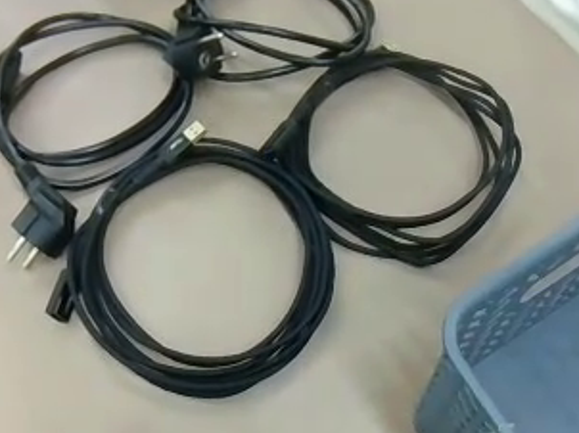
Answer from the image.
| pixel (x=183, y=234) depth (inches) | 18 |
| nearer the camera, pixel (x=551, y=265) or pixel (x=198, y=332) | pixel (x=551, y=265) |
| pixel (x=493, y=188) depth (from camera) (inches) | 18 |
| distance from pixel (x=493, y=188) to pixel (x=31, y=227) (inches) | 12 |
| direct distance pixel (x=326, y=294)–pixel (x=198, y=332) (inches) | 3 |
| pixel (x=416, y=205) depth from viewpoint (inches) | 18 |
